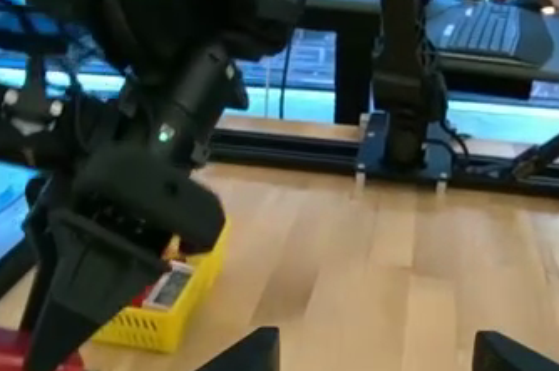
<question>Sideways adjustment for the yellow bin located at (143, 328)?
A: right: 159 mm B: left: 159 mm</question>
<answer>B</answer>
<question>what is distance of the yellow bin to the camera
A: 246 mm B: 441 mm</question>
<answer>B</answer>
